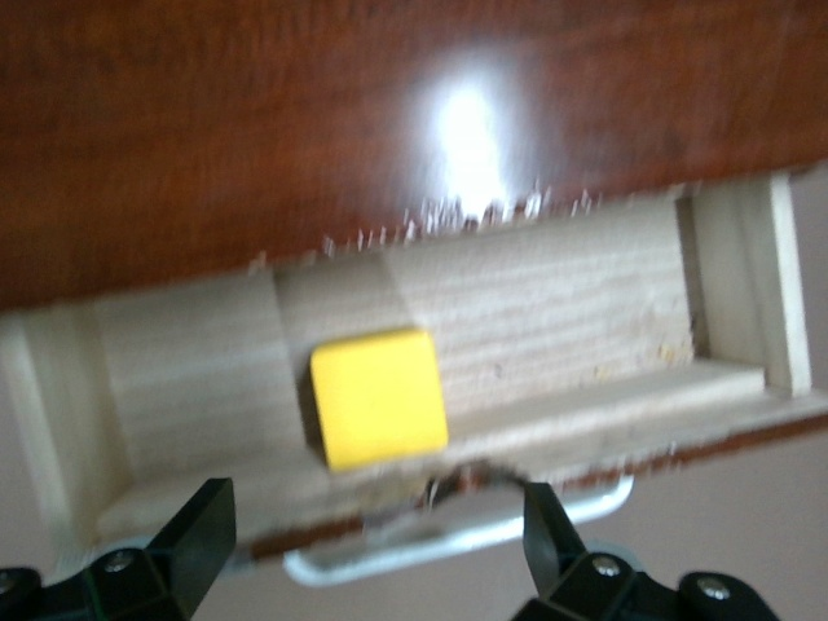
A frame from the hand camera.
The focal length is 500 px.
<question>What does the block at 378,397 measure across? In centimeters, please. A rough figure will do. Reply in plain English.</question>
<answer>The block at 378,397 is approximately 5 centimeters in width.</answer>
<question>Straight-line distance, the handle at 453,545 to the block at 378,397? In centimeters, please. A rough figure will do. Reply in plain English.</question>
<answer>The distance of the handle at 453,545 from the block at 378,397 is about 8 centimeters.</answer>
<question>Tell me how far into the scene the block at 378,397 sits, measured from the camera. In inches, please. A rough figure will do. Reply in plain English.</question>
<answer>Relative to the camera, the block at 378,397 sits at a depth of 8 inches.</answer>
